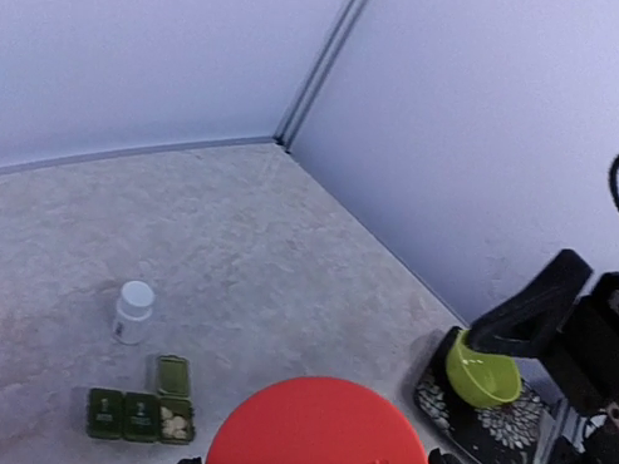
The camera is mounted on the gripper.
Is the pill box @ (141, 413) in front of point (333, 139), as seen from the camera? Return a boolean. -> True
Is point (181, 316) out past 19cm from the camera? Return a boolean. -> True
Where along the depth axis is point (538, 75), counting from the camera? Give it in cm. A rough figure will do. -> 60cm
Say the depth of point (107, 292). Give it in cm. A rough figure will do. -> 42cm
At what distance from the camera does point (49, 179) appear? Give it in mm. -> 492mm
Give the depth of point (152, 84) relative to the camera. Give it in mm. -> 600mm
